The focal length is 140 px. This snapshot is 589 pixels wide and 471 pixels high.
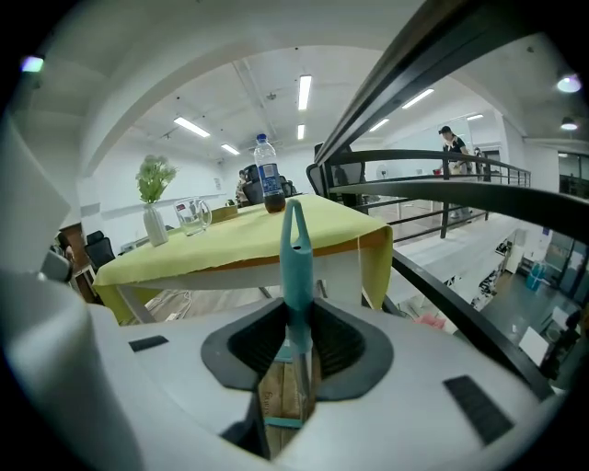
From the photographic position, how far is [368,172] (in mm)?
5069

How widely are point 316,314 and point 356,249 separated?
84 mm

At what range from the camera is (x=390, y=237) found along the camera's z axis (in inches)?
5.18

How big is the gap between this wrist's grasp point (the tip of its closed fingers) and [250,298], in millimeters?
1233

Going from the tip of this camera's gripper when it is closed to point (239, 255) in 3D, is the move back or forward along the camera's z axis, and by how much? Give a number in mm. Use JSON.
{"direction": "forward", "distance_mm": 42}

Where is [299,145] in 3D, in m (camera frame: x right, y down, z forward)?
(0.082, -3.594, 5.329)

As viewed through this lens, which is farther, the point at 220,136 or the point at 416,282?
the point at 220,136

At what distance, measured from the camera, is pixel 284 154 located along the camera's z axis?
5.469 meters

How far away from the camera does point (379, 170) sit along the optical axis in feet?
15.872

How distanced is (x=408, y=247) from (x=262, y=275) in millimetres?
1665

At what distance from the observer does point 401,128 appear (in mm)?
3802

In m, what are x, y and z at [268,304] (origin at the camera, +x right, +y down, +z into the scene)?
(-0.021, 0.055, 0.093)

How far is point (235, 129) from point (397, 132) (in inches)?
241.11

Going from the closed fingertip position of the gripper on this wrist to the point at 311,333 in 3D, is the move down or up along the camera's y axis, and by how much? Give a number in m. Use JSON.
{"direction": "down", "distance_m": 0.034}

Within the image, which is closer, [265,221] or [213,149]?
[265,221]

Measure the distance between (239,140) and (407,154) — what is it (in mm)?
5803

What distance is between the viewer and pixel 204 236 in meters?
0.269

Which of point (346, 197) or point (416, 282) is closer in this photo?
point (416, 282)

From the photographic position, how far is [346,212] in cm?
22.5

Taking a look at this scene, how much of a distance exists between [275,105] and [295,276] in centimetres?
498.3

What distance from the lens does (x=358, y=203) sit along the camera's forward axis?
117.0 centimetres

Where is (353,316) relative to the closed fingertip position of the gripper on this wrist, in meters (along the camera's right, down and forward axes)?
(0.039, -0.003, -0.037)

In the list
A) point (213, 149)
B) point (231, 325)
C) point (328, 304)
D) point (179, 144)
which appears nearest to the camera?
point (231, 325)

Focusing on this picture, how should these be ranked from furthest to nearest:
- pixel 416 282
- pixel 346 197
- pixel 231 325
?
pixel 346 197 → pixel 416 282 → pixel 231 325

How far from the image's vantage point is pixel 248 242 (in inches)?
6.69

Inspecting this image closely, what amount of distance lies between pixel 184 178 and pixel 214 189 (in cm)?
171.1

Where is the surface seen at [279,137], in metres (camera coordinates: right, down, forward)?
(-0.777, -3.959, 5.213)
